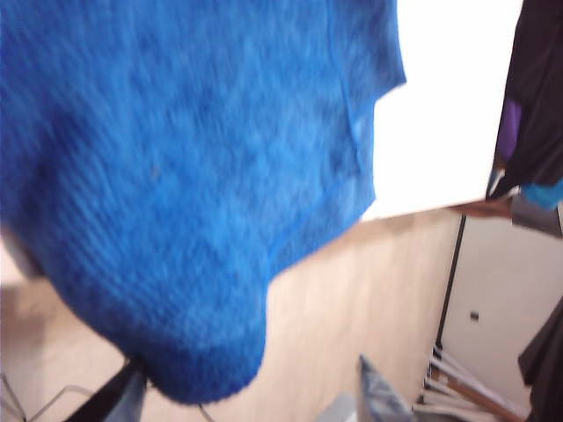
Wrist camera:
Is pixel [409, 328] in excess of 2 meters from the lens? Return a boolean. true
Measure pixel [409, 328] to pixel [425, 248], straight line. 0.66 meters
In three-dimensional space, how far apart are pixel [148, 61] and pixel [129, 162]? 0.02 meters
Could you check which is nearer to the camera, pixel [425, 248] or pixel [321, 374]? pixel [321, 374]
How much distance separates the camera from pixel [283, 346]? 1.62 meters
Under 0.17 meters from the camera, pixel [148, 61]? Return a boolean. true
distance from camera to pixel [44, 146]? 0.07 meters
